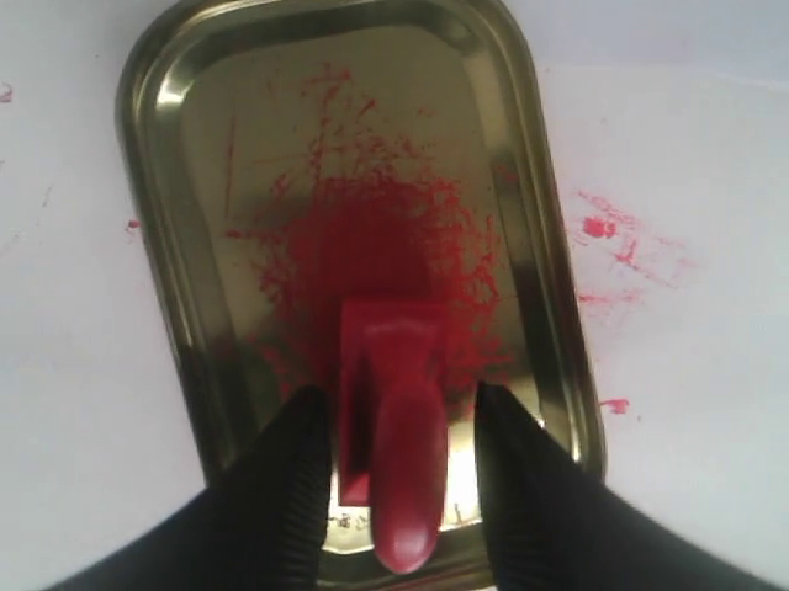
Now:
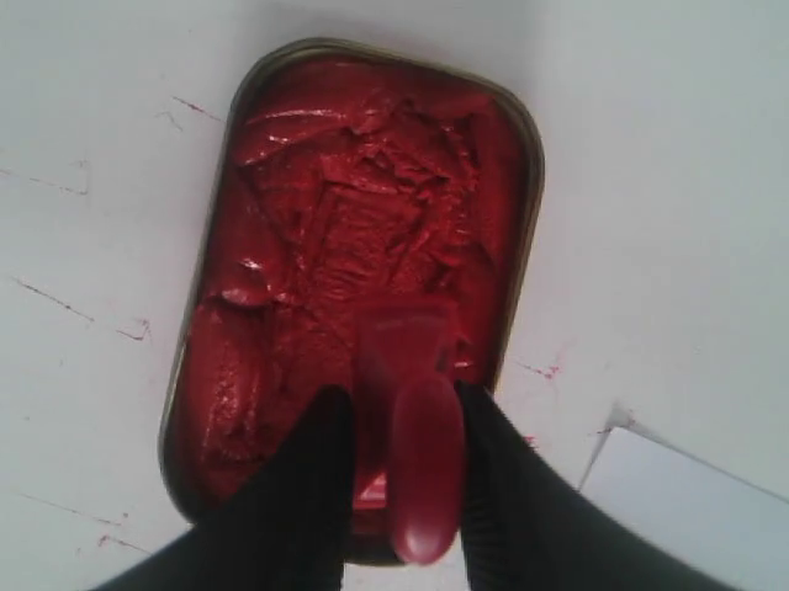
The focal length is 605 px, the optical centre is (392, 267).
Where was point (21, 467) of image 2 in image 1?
out of view
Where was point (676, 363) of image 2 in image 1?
out of view
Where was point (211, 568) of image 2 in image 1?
on the gripper
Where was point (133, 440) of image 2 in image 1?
out of view
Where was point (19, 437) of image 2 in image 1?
out of view
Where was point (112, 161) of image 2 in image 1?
out of view
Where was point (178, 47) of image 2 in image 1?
out of view
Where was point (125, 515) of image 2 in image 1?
out of view
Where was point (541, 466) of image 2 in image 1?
on the gripper
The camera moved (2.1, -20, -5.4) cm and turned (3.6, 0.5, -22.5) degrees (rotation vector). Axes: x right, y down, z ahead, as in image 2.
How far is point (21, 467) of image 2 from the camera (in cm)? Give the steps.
Match in image 1: out of view, so can't triangulate
Depth: about 17.9 cm
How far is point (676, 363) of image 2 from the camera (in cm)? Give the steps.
Match in image 1: out of view, so can't triangulate
Depth: about 19.1 cm
